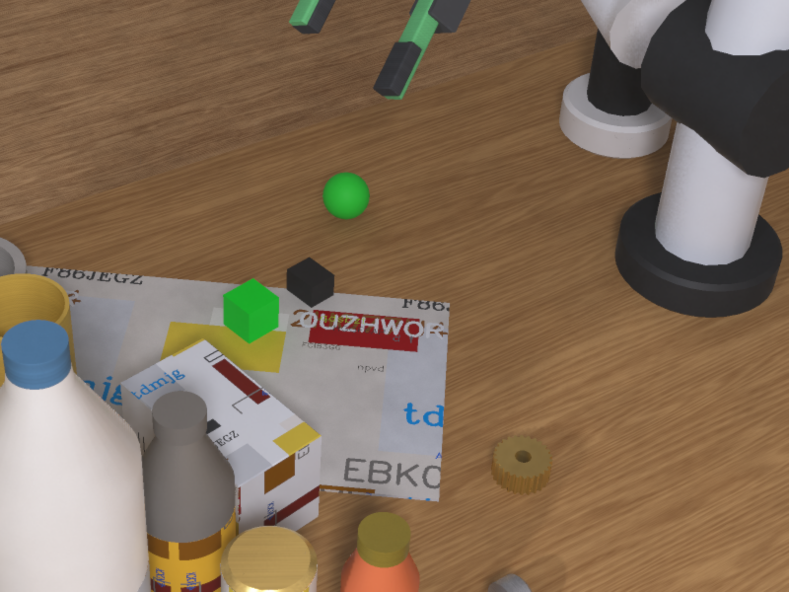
the block at x=310, y=282 distance to camera (inches) = 46.1
distance from camera to the gear at x=522, y=465 (inches) = 41.1
the bottle at x=186, y=497 vs the cube at x=251, y=311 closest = bottle
the surface at x=731, y=340/the surface at x=77, y=90 closer to camera = surface at x=731, y=340
range offset the surface at x=346, y=241 behind the surface at x=634, y=555 (inches) = 9.5
camera-to-surface at x=155, y=79 distance (inches) = 115.0
the bottle at x=186, y=497–the gear at x=522, y=465 distance (inches) = 11.5
which nearer the surface at x=50, y=349 or the surface at x=733, y=380 = surface at x=50, y=349
